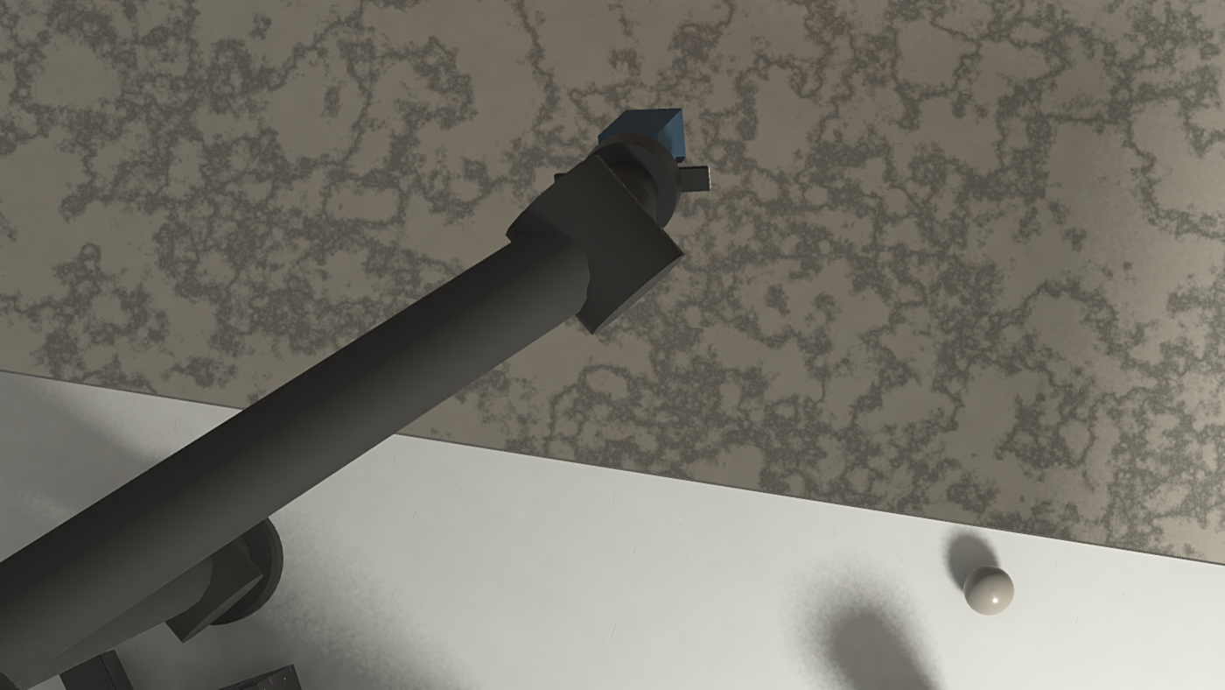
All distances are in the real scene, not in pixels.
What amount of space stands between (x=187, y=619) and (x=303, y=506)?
0.642ft

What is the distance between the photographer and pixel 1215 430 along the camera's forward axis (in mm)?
2423

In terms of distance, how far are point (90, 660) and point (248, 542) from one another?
0.151 meters

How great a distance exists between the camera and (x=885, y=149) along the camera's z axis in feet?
8.025

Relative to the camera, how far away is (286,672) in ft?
5.306

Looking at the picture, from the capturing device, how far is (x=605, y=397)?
242.6 centimetres

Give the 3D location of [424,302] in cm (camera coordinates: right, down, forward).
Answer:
(-11.2, -2.5, 123.6)

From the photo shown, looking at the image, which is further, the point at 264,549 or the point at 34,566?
the point at 264,549

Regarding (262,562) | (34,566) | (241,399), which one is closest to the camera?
(34,566)

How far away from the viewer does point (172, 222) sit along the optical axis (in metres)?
2.441

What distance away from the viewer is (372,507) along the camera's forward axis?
1669 millimetres

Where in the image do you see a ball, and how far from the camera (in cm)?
(989,590), 162.4 cm

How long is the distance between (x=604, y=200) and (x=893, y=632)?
553 mm

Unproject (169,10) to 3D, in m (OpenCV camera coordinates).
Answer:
(-0.527, -0.397, 2.459)

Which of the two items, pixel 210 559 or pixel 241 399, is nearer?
pixel 210 559

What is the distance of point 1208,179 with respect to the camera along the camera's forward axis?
2443 mm

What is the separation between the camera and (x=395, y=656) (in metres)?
1.660

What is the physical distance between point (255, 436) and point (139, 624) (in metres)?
0.260
